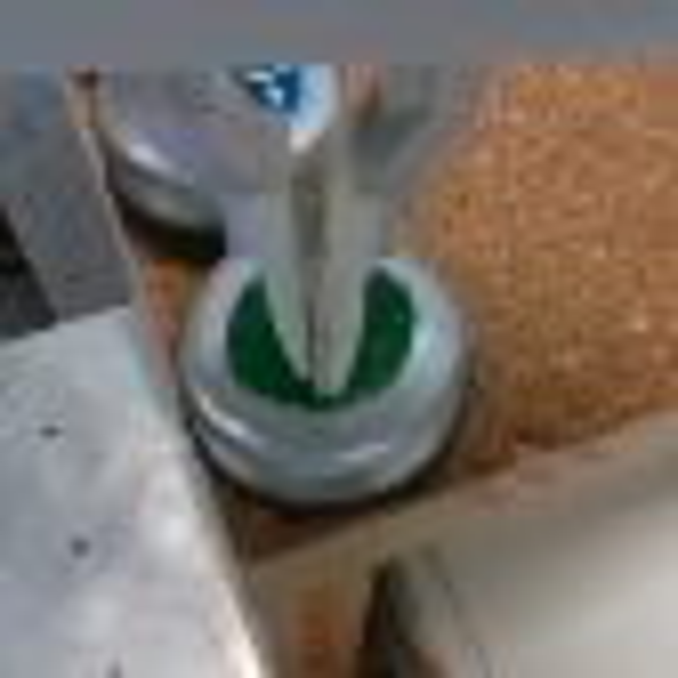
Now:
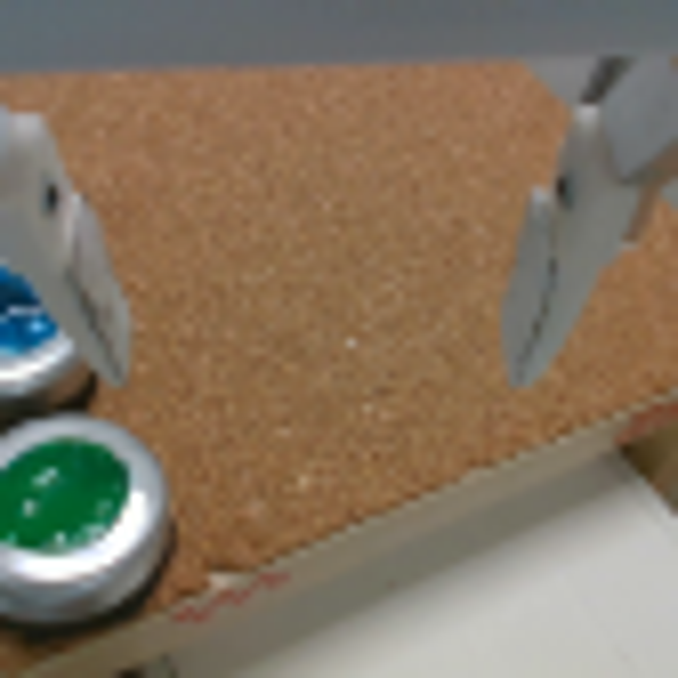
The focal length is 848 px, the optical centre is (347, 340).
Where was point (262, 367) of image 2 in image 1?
[566, 166]
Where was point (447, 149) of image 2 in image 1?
out of view
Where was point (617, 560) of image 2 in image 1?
out of view
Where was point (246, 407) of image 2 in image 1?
[547, 221]
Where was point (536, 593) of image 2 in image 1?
out of view
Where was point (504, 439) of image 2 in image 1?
out of view
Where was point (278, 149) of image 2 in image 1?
out of view
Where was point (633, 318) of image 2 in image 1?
out of view
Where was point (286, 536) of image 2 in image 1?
[618, 399]
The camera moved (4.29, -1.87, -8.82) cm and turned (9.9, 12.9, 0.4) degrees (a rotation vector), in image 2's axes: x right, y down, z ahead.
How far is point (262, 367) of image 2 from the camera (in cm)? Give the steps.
Same point in image 1: (566, 166)
Lens distortion: small
With the camera's turn undone = (566, 166) rotated by (-9.9, -12.9, -0.4) degrees = (367, 318)
Disparity in x = 367 − 262 = 105 px
Pixels from centre = 367 − 347 = 20 px
Depth = (focal length × move right − pixels from centre × move ahead) / disparity = (848 × 4.29 − 20 × (-8.82)) / 105 = (3637.92 − (-176.4)) / 105 = 3814.32 / 105 = 36.3 cm
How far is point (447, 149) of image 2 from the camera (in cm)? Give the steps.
Same point in image 1: out of view, so can't triangulate
Depth by eye ≈ 49.4 cm
